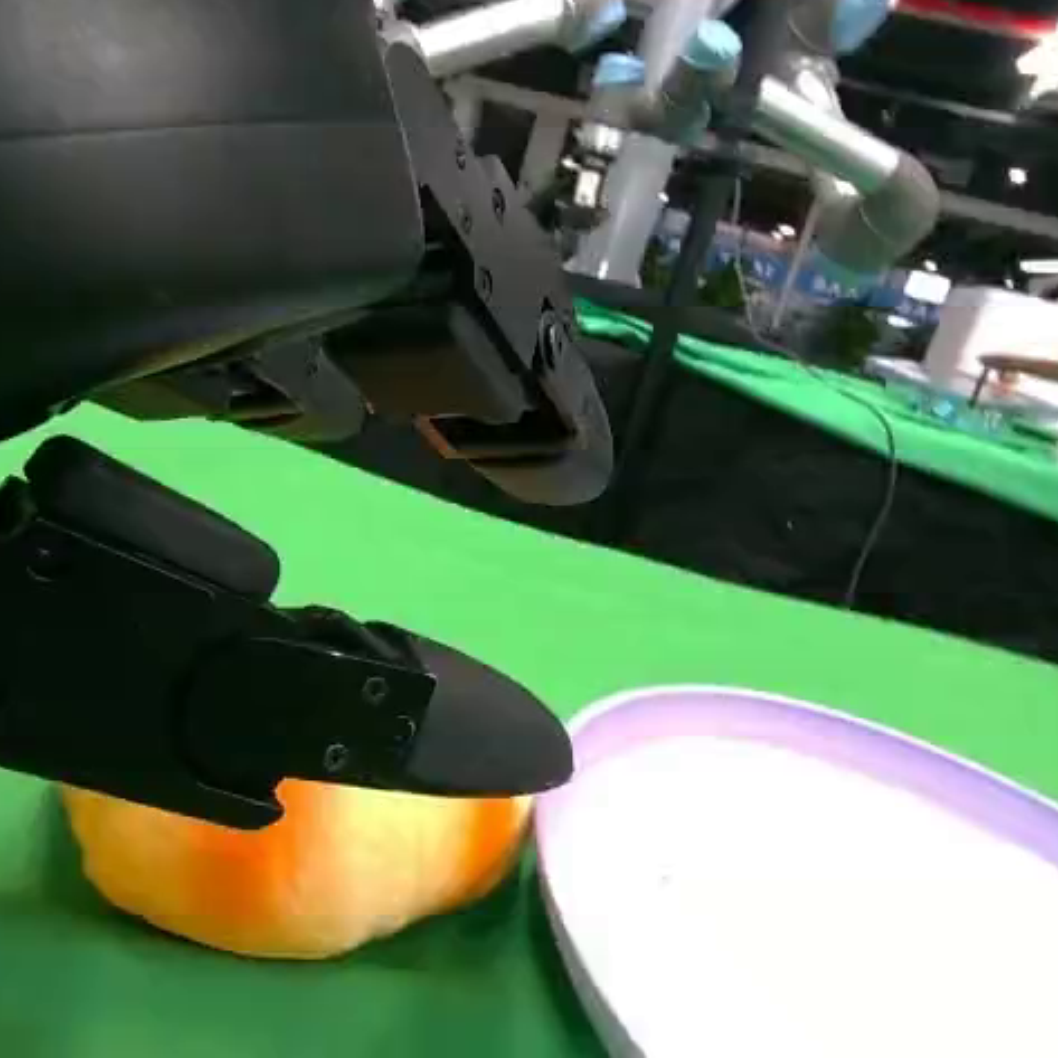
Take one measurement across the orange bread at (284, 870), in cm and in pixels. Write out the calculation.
Real size: about 8.4 cm
Edges: (83, 870), (511, 870)
Size in pixels = 511 - 83 = 428 px
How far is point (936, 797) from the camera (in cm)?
26.7
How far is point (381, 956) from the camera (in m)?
0.17
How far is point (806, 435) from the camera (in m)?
0.78
